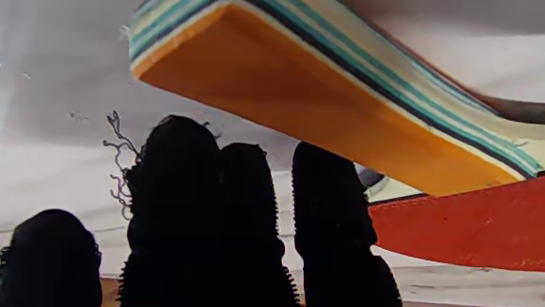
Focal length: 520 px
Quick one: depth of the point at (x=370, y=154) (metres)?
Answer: Maybe 0.113 metres.
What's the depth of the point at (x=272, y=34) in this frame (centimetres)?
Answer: The depth is 7.4 centimetres.
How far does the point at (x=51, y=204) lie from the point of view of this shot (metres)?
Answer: 0.233 metres.
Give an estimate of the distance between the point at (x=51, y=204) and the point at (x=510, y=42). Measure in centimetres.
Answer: My estimate is 20.1 centimetres.
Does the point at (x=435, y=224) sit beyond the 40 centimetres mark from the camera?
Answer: Nope
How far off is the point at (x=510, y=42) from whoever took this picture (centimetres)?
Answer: About 10.3 centimetres from the camera.
